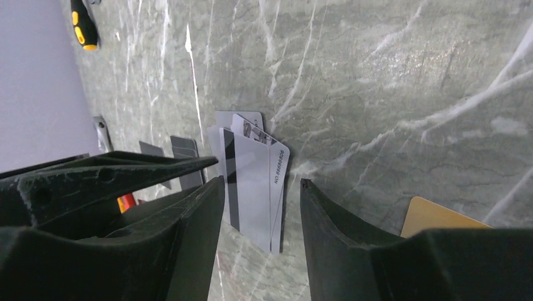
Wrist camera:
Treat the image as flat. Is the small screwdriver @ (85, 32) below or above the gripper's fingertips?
Above
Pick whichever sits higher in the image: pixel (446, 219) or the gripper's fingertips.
The gripper's fingertips
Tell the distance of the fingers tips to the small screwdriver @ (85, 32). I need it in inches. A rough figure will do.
About 15 in
